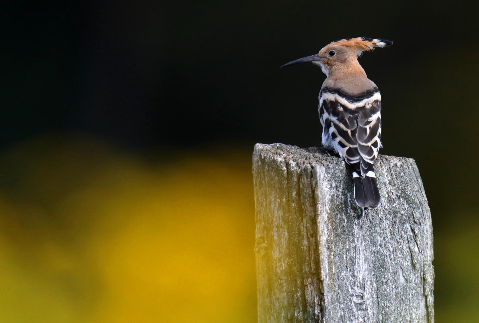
[request] teleop here, will the hoopoe bird @ (351, 111) fit between the pads at 3 centimetres open?
[reply] nope
[request] Give me the depth of the hoopoe bird @ (351, 111). Tell me briefly.
[reply] Somewhere near 70.0 centimetres.
